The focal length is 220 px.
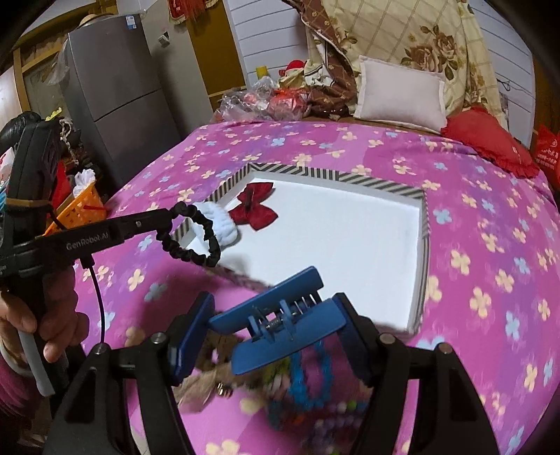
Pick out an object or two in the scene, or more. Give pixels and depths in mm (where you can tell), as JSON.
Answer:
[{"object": "brown scrunchie", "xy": [217, 347], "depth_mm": 182}, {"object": "burlap bow", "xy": [203, 385], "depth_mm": 156}, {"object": "fridge", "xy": [116, 102], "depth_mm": 817}, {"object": "pink flowered bedspread", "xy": [490, 280]}]

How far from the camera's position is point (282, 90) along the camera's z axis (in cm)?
84.3

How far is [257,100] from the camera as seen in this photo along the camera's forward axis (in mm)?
878

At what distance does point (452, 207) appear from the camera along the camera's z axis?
0.268m

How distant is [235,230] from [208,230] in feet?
0.289

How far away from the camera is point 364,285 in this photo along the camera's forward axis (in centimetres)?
22.1

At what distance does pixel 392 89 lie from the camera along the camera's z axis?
2.026 ft

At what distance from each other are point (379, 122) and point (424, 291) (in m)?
0.799

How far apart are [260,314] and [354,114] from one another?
92.1 cm

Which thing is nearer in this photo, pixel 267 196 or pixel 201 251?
pixel 201 251

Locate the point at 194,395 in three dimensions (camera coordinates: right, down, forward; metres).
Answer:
(-0.070, 0.145, 0.152)

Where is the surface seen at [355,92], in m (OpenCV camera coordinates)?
(0.371, -0.640, 0.715)

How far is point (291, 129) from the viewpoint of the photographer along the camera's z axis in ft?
2.098

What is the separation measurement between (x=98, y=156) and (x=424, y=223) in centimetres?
158.6

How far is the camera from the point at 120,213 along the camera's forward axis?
48.7 cm

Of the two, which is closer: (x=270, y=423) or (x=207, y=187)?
(x=270, y=423)

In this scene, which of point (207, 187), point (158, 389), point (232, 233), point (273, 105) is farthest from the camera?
point (273, 105)

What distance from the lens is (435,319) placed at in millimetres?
168
